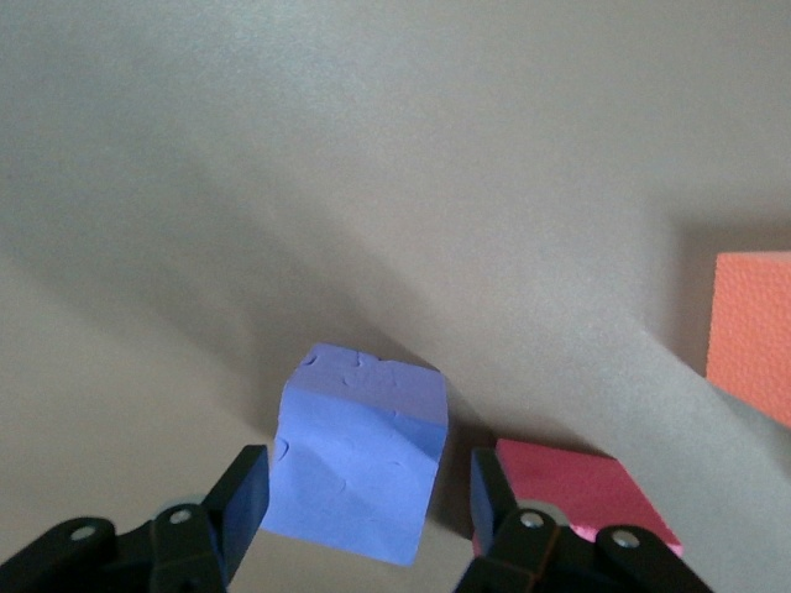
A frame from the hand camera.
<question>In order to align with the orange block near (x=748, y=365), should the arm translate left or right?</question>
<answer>Looks like right.</answer>
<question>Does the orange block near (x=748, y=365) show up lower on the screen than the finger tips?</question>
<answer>No.</answer>
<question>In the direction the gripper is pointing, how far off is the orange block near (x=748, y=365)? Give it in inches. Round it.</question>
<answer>Around 1 inch to go.</answer>
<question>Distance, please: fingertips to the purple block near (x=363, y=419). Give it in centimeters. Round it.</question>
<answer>The purple block near (x=363, y=419) is 2 centimeters away.</answer>
